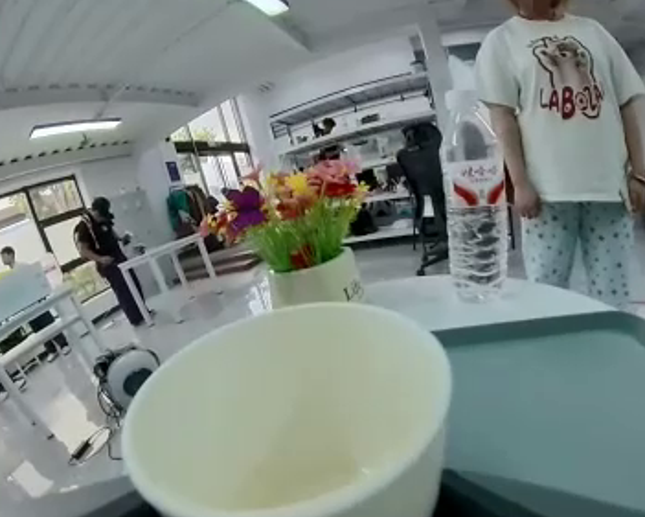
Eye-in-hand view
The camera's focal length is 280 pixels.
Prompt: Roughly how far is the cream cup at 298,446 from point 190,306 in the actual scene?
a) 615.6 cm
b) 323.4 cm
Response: b) 323.4 cm

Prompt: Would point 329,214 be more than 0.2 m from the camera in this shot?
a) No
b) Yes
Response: b) Yes

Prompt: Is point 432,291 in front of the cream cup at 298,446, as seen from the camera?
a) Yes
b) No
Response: b) No

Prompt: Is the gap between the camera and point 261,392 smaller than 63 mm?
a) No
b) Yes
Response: a) No

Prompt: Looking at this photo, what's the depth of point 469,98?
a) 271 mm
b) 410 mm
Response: a) 271 mm

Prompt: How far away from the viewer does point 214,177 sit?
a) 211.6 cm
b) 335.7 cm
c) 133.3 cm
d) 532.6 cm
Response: d) 532.6 cm

